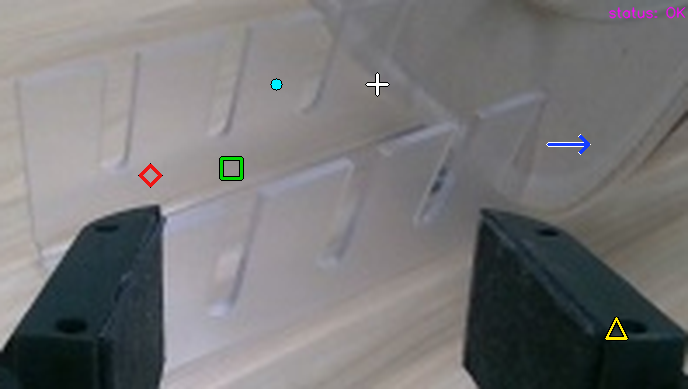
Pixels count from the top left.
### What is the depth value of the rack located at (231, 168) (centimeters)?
27

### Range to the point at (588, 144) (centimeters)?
23

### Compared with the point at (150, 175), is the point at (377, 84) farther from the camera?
Yes

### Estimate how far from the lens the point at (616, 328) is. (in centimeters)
8

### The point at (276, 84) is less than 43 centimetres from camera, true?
Yes

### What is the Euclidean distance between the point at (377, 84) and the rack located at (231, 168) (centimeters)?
7

